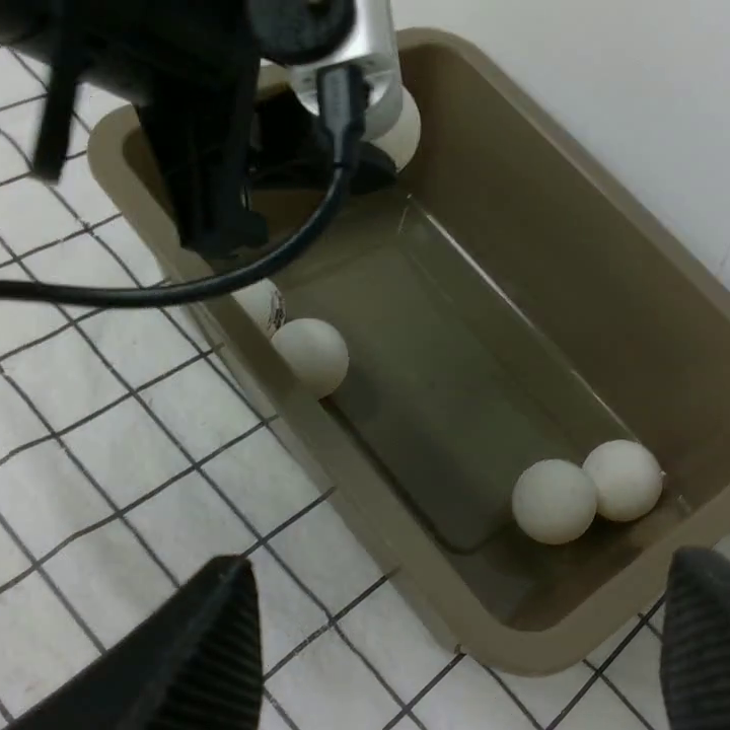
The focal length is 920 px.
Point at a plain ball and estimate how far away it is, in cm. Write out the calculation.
Location: (557, 498)
Edge pixels: (554, 459), (554, 544)
Apparent span = 544 - 459 = 85 px
Actual span ≈ 3.9 cm
Depth = focal length · actual span / apparent span = 920 · 3.9 / 85 = 42.2 cm
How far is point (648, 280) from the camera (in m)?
0.466
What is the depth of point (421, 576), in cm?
32.5
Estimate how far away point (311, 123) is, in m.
0.309
